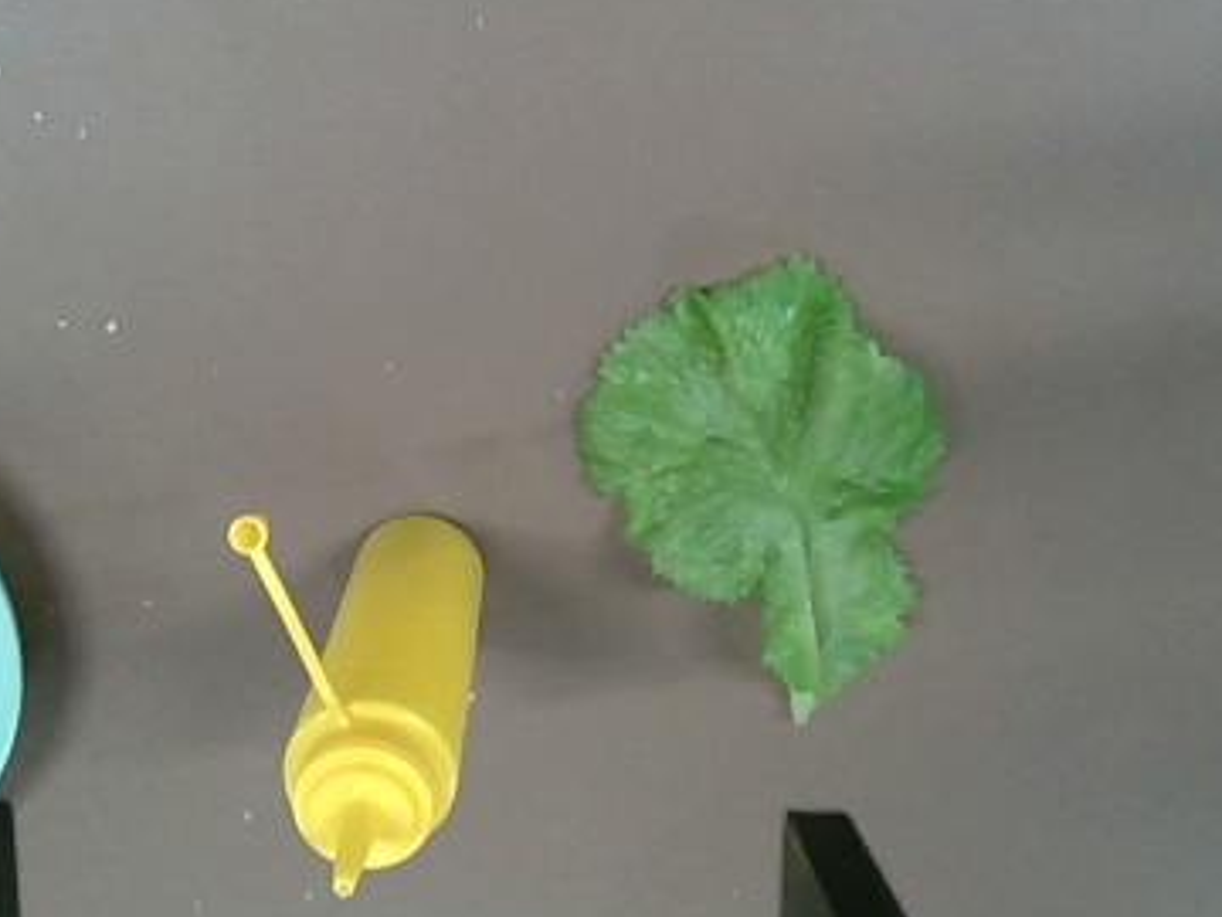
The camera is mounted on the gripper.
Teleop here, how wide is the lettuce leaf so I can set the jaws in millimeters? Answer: 143
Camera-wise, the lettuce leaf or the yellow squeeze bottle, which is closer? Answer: yellow squeeze bottle
